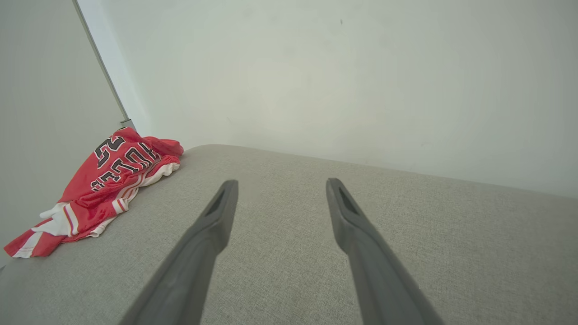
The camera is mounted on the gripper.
Seen from the camera, which is farther off, the garment located at (104, 190) or the point at (250, 283)?
Options: the garment located at (104, 190) | the point at (250, 283)
the garment located at (104, 190)
Please compare the point at (202, 118) and the point at (317, 271) and say which is nearer to the camera.
Options: the point at (202, 118) | the point at (317, 271)
the point at (317, 271)
Okay, the point at (450, 202) versus the point at (512, 303): which one's closer to the camera?
Options: the point at (512, 303) | the point at (450, 202)
the point at (512, 303)
Checking: how far is the point at (176, 281) from my camera right now?
Options: 10.2 centimeters | 29.7 centimeters | 17.4 centimeters | 6.0 centimeters
6.0 centimeters
So how far is the garment located at (104, 190) from the point at (450, 202)?
Options: 54.0 centimeters | 88.5 centimeters
54.0 centimeters
Less than 56 centimeters from the camera: is that where the point at (441, 236) is?
Options: Yes | No
Yes
How far is the point at (250, 283) to the point at (512, 303)?
Options: 22.9 centimeters | 38.9 centimeters
22.9 centimeters
